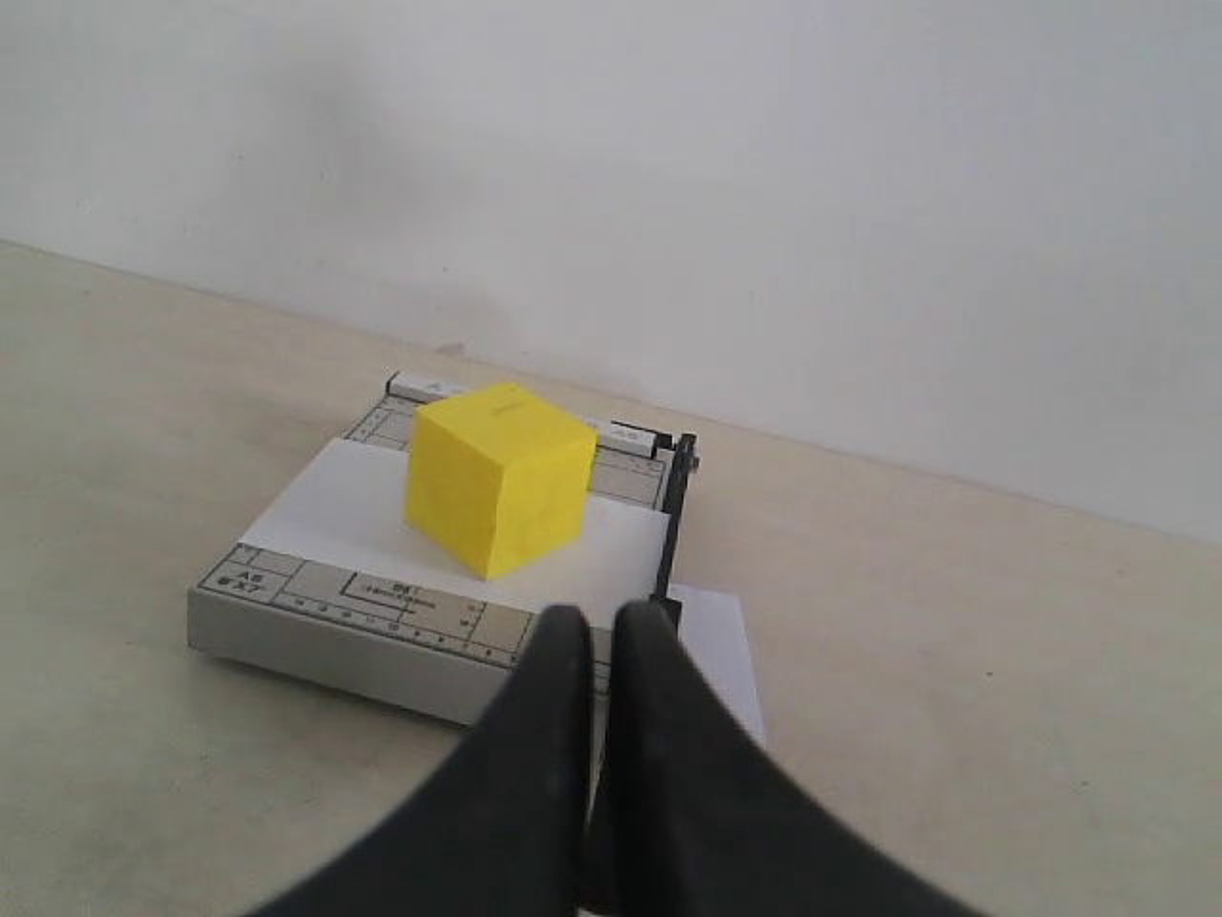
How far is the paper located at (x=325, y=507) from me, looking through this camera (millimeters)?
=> 450 mm, roughly.
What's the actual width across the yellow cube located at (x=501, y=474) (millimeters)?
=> roughly 83 mm
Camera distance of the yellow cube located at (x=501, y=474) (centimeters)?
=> 39.4 cm from the camera.
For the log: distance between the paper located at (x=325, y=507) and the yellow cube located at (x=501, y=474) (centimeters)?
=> About 10.8 cm apart.
